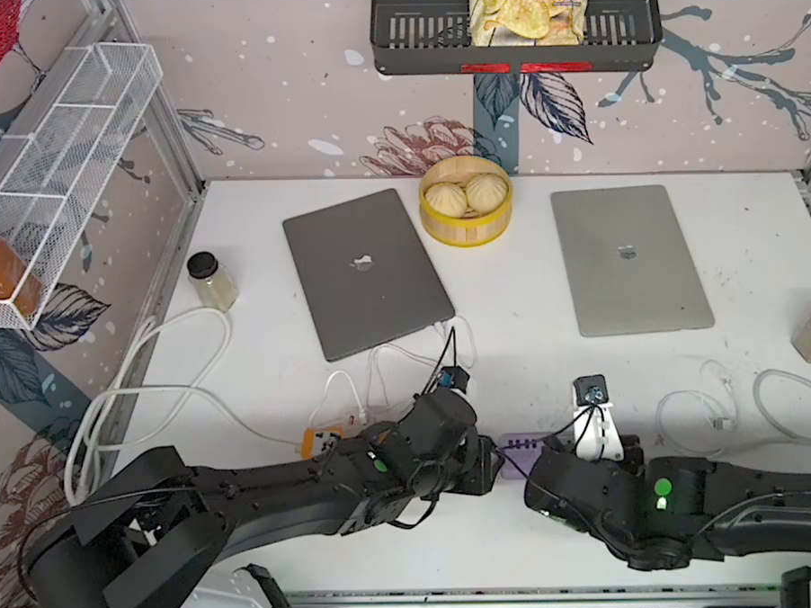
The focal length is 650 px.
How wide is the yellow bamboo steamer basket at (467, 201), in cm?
16.3
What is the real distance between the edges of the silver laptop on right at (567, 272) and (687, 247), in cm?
21.6
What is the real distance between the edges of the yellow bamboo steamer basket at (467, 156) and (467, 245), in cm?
18.6
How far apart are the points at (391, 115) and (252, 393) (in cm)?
53.0
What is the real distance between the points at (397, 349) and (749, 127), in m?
0.768
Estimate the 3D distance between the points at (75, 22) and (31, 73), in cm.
13.2
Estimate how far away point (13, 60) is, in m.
0.820
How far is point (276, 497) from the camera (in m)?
0.521
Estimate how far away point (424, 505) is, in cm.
75.2
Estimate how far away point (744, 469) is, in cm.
54.5
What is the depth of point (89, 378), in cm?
95.7
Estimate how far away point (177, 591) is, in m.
0.425
